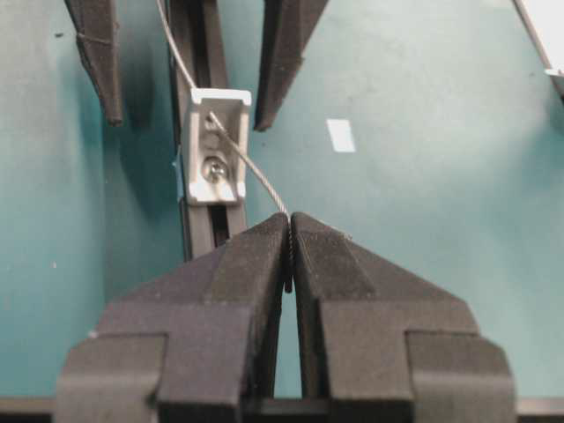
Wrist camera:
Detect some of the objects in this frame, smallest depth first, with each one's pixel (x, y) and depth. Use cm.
- silver metal bracket: [214, 174], 18.8 cm
- black metal rail: [195, 25], 22.3 cm
- white paper piece: [340, 130], 26.1 cm

